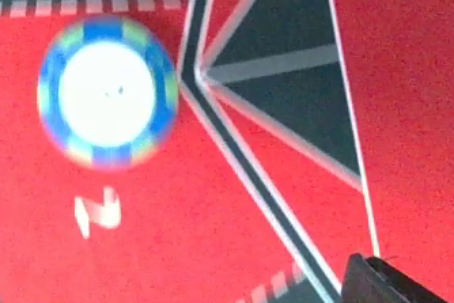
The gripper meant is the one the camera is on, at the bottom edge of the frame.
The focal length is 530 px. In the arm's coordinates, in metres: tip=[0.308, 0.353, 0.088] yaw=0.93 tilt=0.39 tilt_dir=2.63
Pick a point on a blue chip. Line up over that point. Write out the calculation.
Blue chip: at (109, 91)
Going straight down, the gripper lands at: (179, 199)
Error right in the picture ≈ -0.019 m
Error up in the picture ≈ 0.034 m
Picture right, in the arm's axes = (cos(yaw), sin(yaw)) = (cos(0.93), sin(0.93)) = (0.598, 0.802)
Picture up, in the arm's axes = (-sin(yaw), cos(yaw)) = (-0.802, 0.598)
Move = error right × picture right + error up × picture up = -0.019 × (0.598, 0.802) + 0.034 × (-0.802, 0.598) = (-0.039, 0.005) m
Target = tip + move = (0.308, 0.353) + (-0.039, 0.005) = (0.269, 0.358) m
Length of the move = √((-0.039)² + 0.005²) = 0.039 m
Lined up to begin with (within 0.02 m)? 0.039 ≥ 0.02, so no
